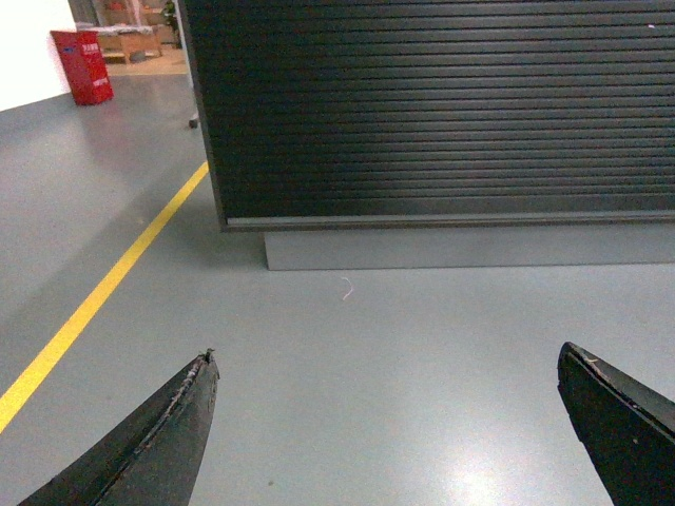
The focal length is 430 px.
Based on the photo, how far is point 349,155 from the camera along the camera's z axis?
38.05 inches

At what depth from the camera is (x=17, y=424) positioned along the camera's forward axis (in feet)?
2.502

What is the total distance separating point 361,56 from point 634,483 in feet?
2.995

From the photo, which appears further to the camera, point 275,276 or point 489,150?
point 275,276

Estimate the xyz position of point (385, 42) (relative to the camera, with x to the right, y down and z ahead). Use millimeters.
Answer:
(78, -443, 852)

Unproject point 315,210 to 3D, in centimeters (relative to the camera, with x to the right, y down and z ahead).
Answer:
(-7.6, -12.4, 103.3)

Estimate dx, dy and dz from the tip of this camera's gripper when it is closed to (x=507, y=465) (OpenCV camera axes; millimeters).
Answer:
(251, 310, 578)

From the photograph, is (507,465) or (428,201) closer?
(507,465)

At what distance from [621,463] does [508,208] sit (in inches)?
40.27

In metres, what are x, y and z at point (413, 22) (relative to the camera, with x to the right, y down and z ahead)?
(0.133, -0.473, 0.834)

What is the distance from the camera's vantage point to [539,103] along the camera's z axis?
910 mm

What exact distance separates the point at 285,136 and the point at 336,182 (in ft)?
0.516

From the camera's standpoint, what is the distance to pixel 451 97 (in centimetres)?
90.3

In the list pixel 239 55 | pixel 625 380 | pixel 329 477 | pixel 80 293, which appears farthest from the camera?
pixel 80 293

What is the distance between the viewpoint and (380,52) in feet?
2.822

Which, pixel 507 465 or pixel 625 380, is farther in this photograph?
pixel 507 465

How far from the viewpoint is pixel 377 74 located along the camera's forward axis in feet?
2.894

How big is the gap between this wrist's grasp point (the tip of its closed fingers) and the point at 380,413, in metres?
0.717

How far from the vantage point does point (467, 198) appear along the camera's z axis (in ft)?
3.335

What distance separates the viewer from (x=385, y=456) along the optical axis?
0.694 metres

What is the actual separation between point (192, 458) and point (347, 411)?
2.380ft

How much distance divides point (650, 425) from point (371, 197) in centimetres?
96.1

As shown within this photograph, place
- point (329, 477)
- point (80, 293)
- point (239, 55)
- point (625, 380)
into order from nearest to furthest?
point (625, 380)
point (329, 477)
point (239, 55)
point (80, 293)

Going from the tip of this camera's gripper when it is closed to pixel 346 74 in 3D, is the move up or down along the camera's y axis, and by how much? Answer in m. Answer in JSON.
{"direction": "up", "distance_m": 0.413}

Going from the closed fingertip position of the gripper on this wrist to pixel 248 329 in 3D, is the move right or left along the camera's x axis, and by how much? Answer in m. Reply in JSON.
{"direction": "left", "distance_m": 0.236}

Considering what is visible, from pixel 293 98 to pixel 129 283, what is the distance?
0.673m

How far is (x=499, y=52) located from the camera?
86.0 cm
